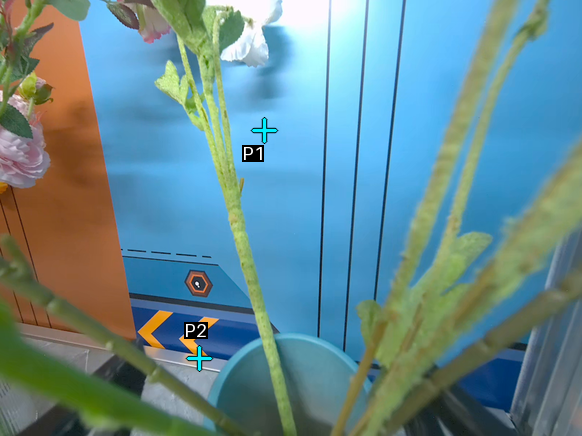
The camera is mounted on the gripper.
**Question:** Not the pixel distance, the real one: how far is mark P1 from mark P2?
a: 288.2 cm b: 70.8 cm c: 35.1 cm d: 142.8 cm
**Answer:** c: 35.1 cm

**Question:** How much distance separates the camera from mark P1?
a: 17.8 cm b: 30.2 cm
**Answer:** b: 30.2 cm

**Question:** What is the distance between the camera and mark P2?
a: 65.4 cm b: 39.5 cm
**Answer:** b: 39.5 cm

